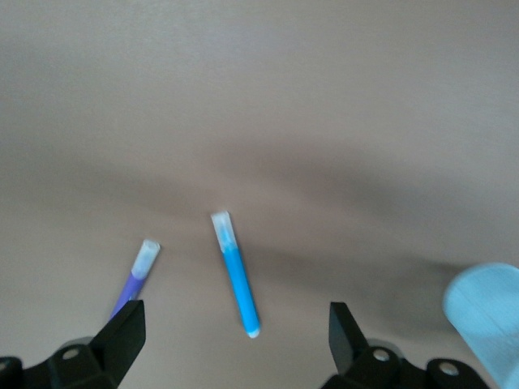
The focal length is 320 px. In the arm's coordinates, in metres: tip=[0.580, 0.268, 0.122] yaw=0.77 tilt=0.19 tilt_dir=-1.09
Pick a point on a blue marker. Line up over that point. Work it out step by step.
Blue marker: pixel (238, 275)
Spot straight below the gripper: (255, 220)
Error right in the picture ~ -0.017 m
Error up in the picture ~ -0.052 m
Picture right, in the arm's axes = (cos(yaw), sin(yaw)) = (cos(0.77), sin(0.77)) = (0.718, 0.696)
Picture up, in the arm's axes = (-sin(yaw), cos(yaw)) = (-0.696, 0.718)
Move = error right * picture right + error up * picture up = -0.017 * (0.718, 0.696) + (-0.052) * (-0.696, 0.718) = (0.024, -0.049) m
Goal = tip + move = (0.580, 0.268) + (0.024, -0.049) = (0.604, 0.219) m
Length of the move = sqrt(0.024**2 + (-0.049)**2) = 0.055 m
Lined up already (within 0.02 m)? 0.055 >= 0.02, so no
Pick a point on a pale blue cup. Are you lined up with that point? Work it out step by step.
Pale blue cup: pixel (487, 312)
Spot straight below the gripper: (255, 220)
Error right in the picture ~ 0.188 m
Error up in the picture ~ -0.060 m
Picture right, in the arm's axes = (cos(yaw), sin(yaw)) = (cos(0.77), sin(0.77)) = (0.718, 0.696)
Picture up, in the arm's axes = (-sin(yaw), cos(yaw)) = (-0.696, 0.718)
Move = error right * picture right + error up * picture up = 0.188 * (0.718, 0.696) + (-0.060) * (-0.696, 0.718) = (0.177, 0.088) m
Goal = tip + move = (0.580, 0.268) + (0.177, 0.088) = (0.757, 0.356) m
Length of the move = sqrt(0.177**2 + 0.088**2) = 0.198 m
Lined up (within 0.02 m)? 0.198 >= 0.02, so no
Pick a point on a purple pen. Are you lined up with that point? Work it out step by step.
Purple pen: pixel (133, 284)
Spot straight below the gripper: (255, 220)
Error right in the picture ~ -0.118 m
Error up in the picture ~ -0.063 m
Picture right, in the arm's axes = (cos(yaw), sin(yaw)) = (cos(0.77), sin(0.77)) = (0.718, 0.696)
Picture up, in the arm's axes = (-sin(yaw), cos(yaw)) = (-0.696, 0.718)
Move = error right * picture right + error up * picture up = -0.118 * (0.718, 0.696) + (-0.063) * (-0.696, 0.718) = (-0.041, -0.127) m
Goal = tip + move = (0.580, 0.268) + (-0.041, -0.127) = (0.539, 0.141) m
Length of the move = sqrt((-0.041)**2 + (-0.127)**2) = 0.133 m
Lined up (within 0.02 m)? 0.133 >= 0.02, so no
